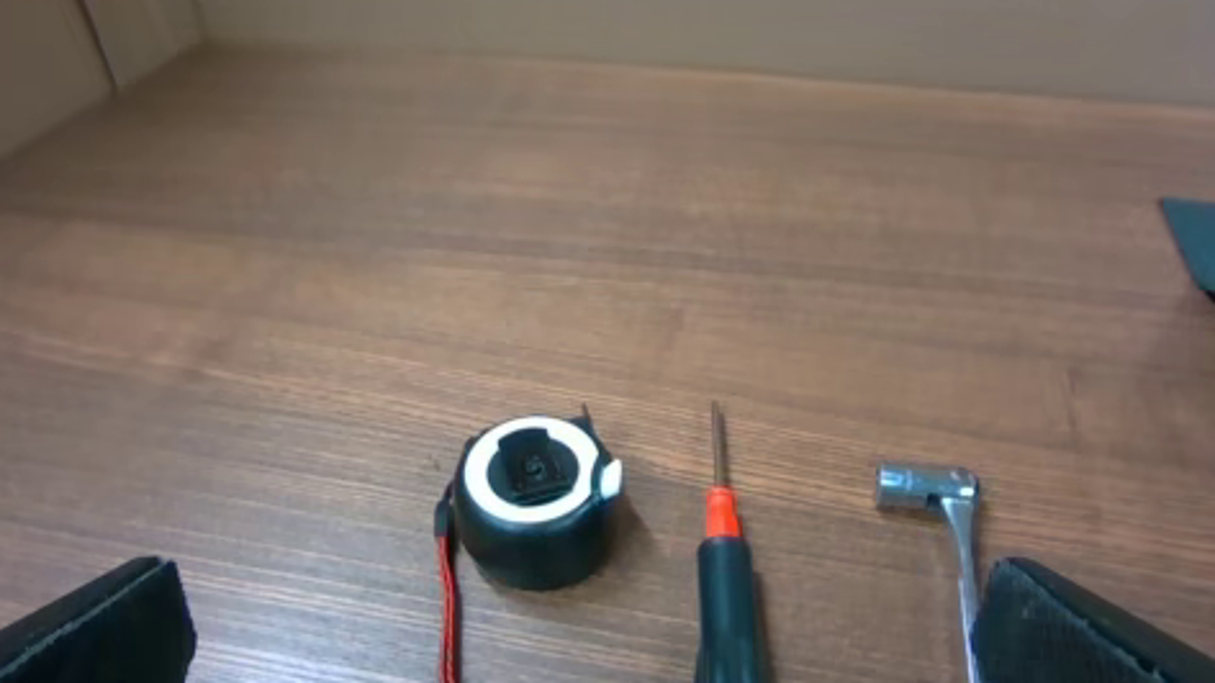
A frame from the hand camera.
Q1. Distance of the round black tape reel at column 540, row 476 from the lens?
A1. 27.3 cm

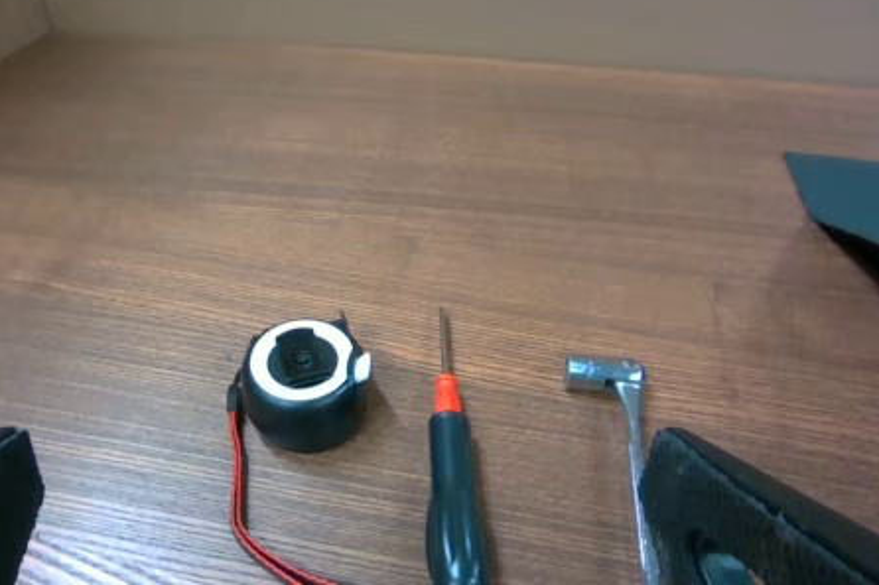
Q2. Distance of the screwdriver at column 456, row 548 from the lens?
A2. 22.0 cm

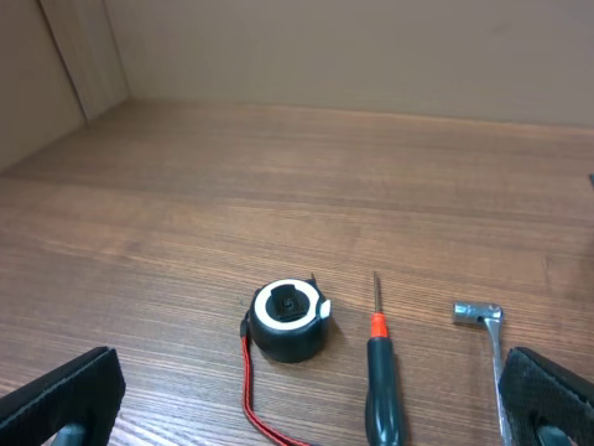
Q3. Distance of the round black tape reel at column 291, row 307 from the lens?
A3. 27.3 cm

